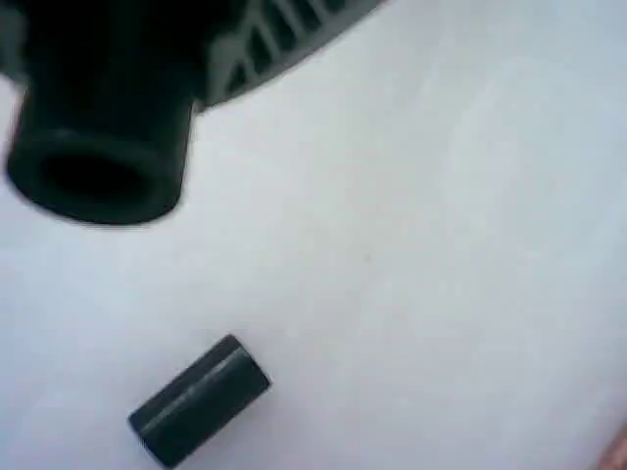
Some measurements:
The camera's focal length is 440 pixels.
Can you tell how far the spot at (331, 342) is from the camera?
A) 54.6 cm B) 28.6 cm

B) 28.6 cm

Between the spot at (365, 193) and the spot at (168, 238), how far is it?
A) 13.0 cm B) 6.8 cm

A) 13.0 cm

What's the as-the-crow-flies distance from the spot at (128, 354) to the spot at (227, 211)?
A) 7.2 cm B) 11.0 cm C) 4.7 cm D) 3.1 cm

B) 11.0 cm

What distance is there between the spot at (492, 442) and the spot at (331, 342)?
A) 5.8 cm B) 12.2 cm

B) 12.2 cm

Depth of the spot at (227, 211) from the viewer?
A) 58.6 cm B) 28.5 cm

B) 28.5 cm

